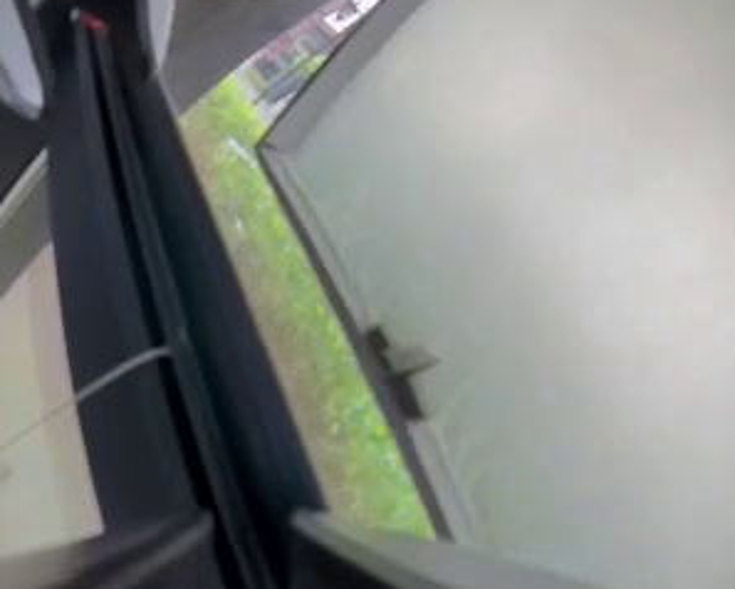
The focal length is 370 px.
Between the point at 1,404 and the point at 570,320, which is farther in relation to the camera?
the point at 1,404

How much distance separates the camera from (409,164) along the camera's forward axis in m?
0.468

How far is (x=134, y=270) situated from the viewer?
0.469 feet

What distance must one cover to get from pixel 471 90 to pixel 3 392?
0.955 metres

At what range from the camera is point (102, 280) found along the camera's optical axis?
0.502 feet

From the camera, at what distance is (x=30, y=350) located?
23.58 inches

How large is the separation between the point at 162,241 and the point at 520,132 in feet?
1.280

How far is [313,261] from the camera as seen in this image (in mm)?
480

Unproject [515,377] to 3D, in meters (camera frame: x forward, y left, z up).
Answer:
(0.385, -0.154, -0.081)

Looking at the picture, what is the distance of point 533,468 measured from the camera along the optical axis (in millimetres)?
363

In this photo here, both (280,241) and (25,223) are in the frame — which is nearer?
(25,223)

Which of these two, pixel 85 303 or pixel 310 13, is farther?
pixel 310 13

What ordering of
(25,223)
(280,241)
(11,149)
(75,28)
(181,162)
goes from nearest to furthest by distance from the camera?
(181,162) < (75,28) < (11,149) < (25,223) < (280,241)

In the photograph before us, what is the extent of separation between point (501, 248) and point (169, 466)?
0.376 metres

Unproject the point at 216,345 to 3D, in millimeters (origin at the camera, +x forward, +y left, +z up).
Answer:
(133, 57, -19)

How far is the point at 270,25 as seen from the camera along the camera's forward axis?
45.8cm

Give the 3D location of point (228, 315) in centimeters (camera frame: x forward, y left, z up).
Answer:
(13.5, 5.2, -0.8)

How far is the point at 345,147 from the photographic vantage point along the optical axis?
52.0 cm

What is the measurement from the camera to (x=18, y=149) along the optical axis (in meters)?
0.343

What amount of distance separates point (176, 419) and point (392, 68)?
520mm

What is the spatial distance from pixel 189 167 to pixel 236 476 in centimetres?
14.4

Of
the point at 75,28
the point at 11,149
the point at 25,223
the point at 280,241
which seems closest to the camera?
the point at 75,28

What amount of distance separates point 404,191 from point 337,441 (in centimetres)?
83.8
